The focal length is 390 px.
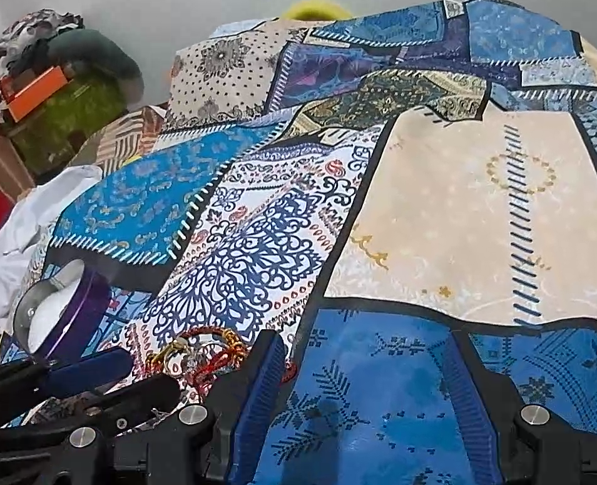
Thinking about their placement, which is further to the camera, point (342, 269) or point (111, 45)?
point (111, 45)

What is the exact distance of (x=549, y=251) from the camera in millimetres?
184

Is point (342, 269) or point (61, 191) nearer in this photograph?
point (342, 269)

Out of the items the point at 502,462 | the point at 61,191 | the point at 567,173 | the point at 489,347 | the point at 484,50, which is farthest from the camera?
the point at 61,191

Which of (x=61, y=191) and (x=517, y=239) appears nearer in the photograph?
(x=517, y=239)

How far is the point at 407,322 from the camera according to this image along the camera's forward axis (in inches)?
6.46

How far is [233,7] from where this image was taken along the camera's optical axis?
1.343 metres

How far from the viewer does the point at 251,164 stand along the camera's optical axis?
1.189ft

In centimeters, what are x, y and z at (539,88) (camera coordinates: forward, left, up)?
(41.6, -31.5, 21.2)

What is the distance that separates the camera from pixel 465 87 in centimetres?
41.6

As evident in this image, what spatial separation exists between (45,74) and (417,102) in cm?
153.4

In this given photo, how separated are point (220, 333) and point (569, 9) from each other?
5.271ft

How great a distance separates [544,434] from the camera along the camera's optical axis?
6.0 centimetres

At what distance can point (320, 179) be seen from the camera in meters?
0.257

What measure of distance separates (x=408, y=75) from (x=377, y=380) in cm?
42.5

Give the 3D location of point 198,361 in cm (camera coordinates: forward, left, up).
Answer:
(18.8, 5.3, -6.0)

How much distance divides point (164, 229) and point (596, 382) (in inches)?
13.54

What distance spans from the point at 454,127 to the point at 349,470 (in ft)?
0.929

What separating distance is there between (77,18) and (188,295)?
72.51 inches

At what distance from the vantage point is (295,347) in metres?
0.176

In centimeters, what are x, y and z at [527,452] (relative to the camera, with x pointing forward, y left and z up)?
(6.0, -4.5, -4.4)

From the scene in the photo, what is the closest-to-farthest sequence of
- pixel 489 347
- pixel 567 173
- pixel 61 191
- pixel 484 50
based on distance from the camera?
1. pixel 489 347
2. pixel 567 173
3. pixel 484 50
4. pixel 61 191

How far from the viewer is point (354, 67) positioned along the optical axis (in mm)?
617
